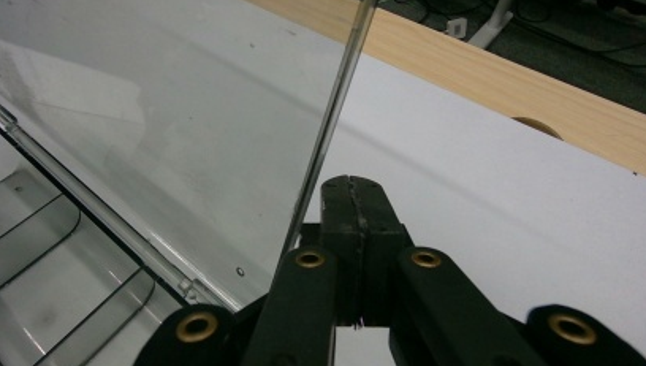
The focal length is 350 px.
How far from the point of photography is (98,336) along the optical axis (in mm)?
148

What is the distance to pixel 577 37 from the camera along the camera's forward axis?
1.45 meters

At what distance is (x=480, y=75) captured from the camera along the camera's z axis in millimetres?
294

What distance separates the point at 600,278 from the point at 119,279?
237 millimetres

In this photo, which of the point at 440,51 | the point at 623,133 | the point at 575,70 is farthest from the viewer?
the point at 575,70

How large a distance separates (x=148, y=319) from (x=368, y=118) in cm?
16.9

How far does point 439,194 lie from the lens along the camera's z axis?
19.8 centimetres

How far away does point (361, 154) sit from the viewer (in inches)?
8.32

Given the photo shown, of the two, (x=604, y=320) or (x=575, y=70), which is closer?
(x=604, y=320)

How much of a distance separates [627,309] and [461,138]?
12.0 cm

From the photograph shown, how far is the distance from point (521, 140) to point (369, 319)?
7.63 inches

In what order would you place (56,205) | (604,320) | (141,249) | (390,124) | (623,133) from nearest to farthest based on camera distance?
(141,249), (604,320), (56,205), (390,124), (623,133)

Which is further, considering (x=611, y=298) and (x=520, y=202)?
(x=520, y=202)

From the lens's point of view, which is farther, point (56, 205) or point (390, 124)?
point (390, 124)

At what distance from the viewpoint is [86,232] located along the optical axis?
17.5cm

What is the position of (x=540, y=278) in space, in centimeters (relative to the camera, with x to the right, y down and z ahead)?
(10.9, 4.8, 17.2)

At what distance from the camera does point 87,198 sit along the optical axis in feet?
0.45

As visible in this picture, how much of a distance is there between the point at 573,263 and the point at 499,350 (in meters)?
0.17

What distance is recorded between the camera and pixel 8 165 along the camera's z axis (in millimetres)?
197

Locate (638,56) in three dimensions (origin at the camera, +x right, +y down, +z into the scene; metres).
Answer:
(1.264, -0.507, 1.388)

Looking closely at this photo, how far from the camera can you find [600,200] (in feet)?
0.65

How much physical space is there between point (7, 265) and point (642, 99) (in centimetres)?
173.8

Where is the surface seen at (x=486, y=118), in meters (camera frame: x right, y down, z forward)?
(0.110, -0.044, 0.232)
